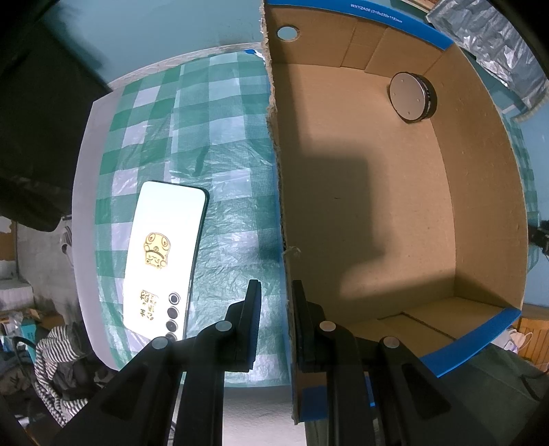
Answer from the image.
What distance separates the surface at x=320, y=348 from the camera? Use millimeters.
70 millimeters

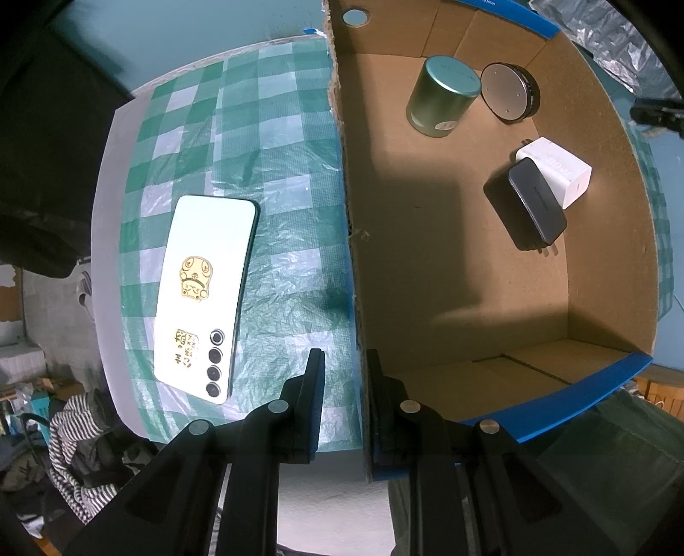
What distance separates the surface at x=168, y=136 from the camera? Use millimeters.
187 millimeters

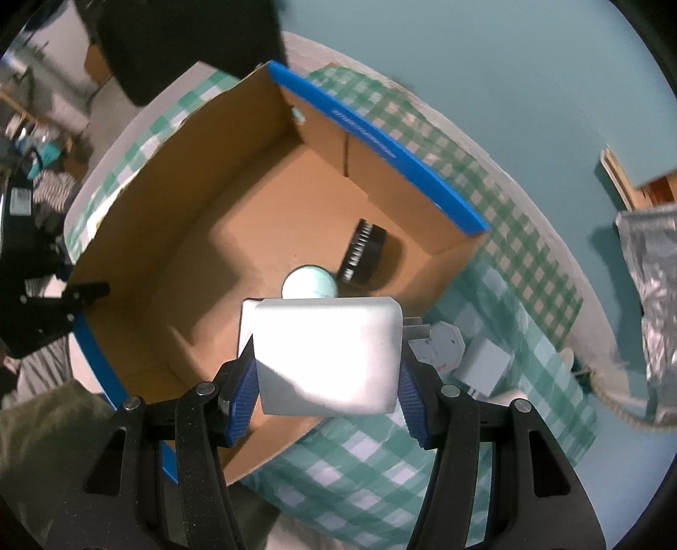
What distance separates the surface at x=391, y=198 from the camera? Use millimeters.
224 millimeters

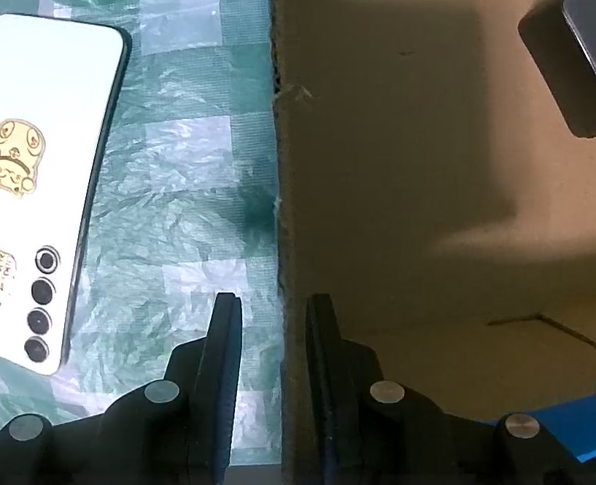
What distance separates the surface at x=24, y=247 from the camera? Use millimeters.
176 millimeters

